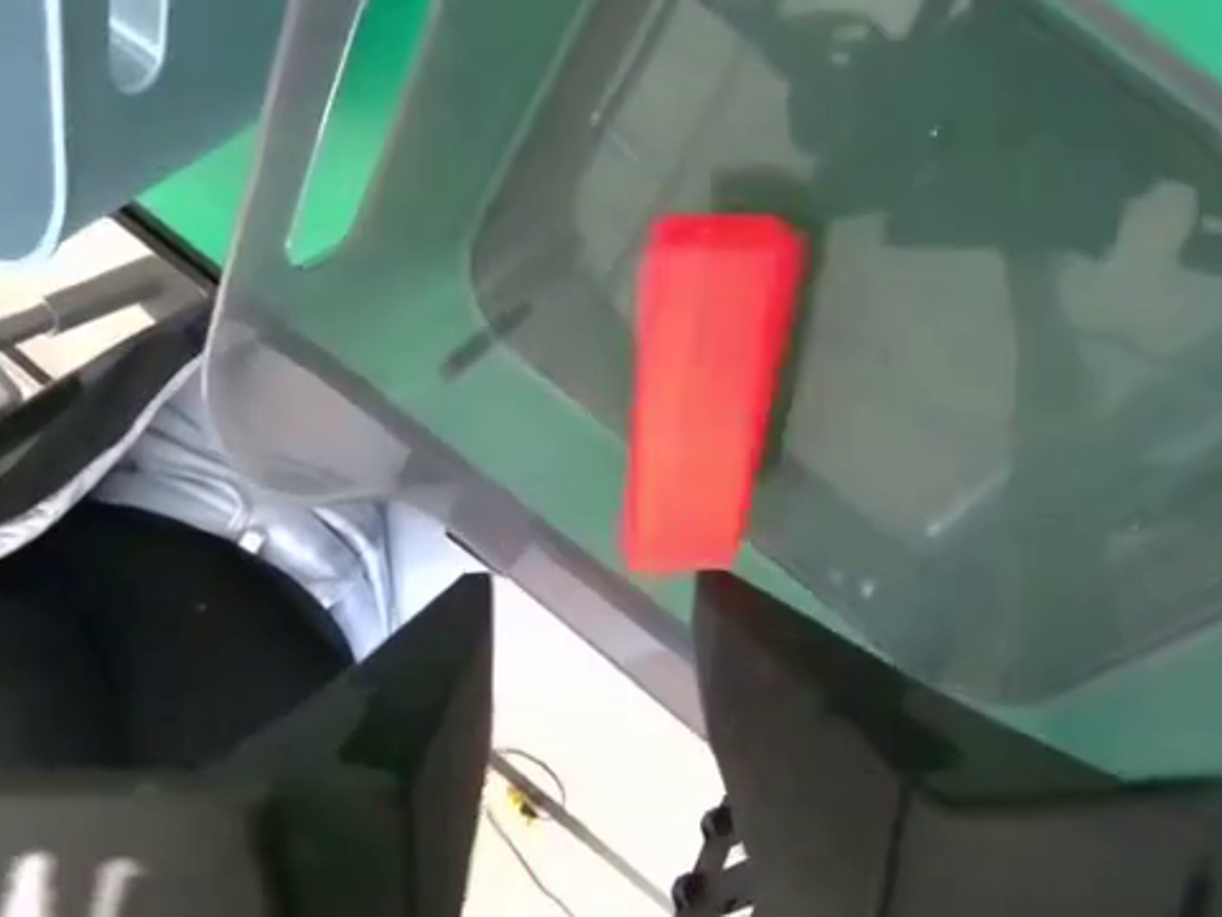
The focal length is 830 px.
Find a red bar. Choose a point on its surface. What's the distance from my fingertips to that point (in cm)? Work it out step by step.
Where the fingertips would meet: pixel (588, 601), depth ≈ 10.9 cm
Red bar: pixel (711, 383), depth ≈ 19.1 cm
Ahead = object depth − fingertip depth = 19.1 − 10.9 = 8.2 cm
Right of the fingertips ≈ 3.6 cm
Down from the fingertips ≈ -3.6 cm
Straight-line distance = √(ahead² + right² + down²) = √(8.2² + 3.6² + (-3.6)²) = 9.7 cm
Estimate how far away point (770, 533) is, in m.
0.230
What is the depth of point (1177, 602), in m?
0.180
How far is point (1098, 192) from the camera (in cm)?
14.8
